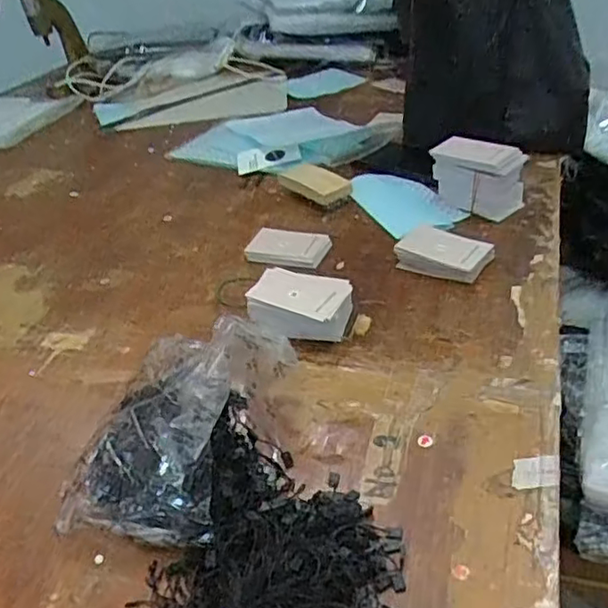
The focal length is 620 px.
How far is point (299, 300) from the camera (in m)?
0.53
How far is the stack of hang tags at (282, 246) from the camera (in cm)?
67.7
